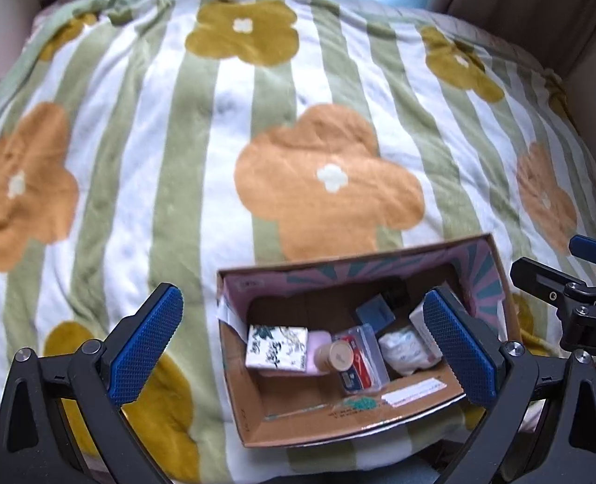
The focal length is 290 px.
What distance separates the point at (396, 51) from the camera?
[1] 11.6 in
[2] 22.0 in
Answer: [2] 22.0 in
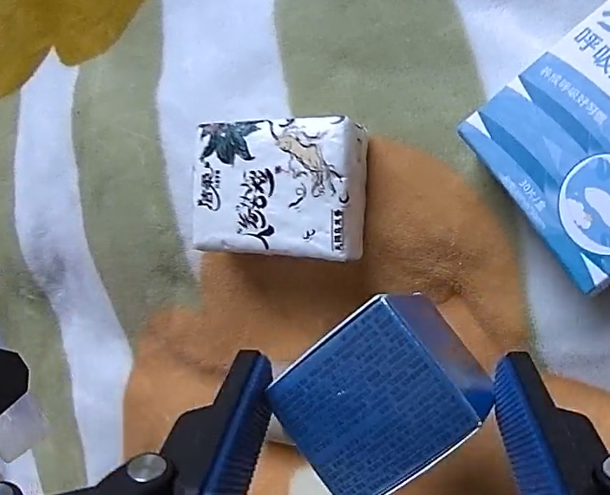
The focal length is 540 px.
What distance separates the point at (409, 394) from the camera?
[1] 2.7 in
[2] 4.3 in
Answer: [2] 4.3 in
